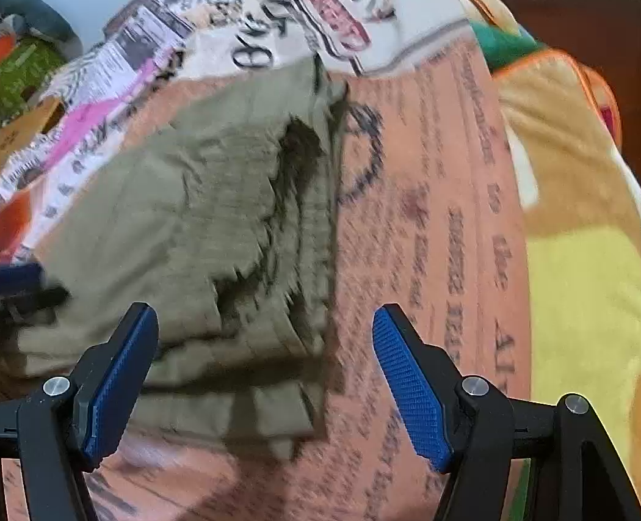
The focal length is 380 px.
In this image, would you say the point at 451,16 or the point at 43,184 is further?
the point at 43,184

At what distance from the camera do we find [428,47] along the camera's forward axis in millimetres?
339

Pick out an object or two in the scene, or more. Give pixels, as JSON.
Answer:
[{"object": "pants", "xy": [213, 228]}]

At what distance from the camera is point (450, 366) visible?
0.287 ft

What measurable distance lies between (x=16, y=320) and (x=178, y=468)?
0.118 m

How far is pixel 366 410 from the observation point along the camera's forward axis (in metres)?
0.167

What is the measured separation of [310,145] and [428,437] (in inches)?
8.01

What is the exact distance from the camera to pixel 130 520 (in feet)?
0.387

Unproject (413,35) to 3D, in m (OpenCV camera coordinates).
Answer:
(0.111, -0.240, 0.351)

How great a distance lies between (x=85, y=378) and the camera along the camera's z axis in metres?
0.072

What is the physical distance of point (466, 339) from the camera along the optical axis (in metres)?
0.189

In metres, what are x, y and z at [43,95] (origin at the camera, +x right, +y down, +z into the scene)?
(-0.853, -0.501, 0.855)

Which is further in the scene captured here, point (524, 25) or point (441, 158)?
point (524, 25)

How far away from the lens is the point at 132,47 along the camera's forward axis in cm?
60.6

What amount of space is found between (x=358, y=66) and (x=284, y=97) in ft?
0.404

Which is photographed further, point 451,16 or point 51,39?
point 51,39

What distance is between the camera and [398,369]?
3.84 inches

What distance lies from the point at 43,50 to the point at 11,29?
21.9cm
